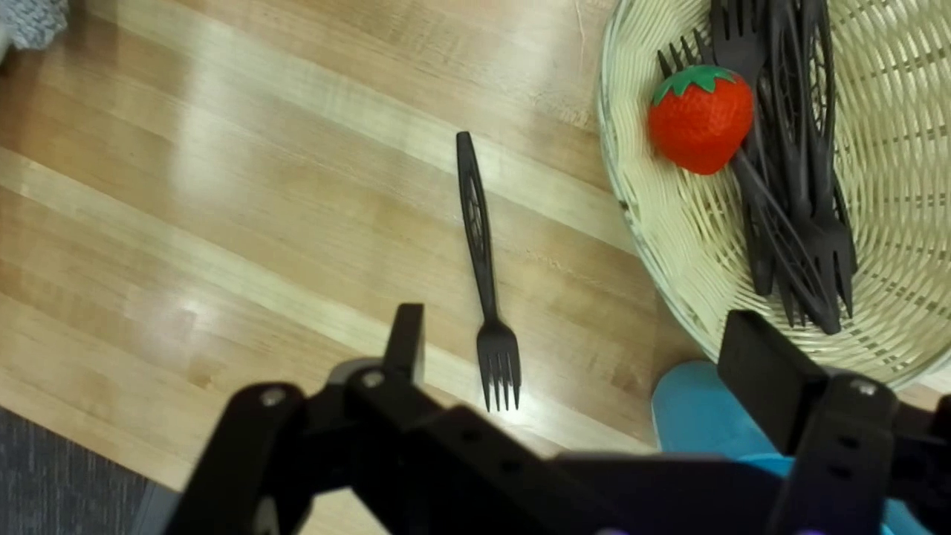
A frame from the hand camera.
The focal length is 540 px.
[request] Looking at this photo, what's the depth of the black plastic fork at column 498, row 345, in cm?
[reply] About 33.7 cm
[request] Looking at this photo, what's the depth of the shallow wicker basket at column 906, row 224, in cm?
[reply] About 28.1 cm
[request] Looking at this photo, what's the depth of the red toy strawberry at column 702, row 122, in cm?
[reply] About 24.4 cm
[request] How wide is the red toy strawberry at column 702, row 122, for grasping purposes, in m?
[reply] About 0.045 m
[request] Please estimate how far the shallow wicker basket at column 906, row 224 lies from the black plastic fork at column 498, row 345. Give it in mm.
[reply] About 227 mm
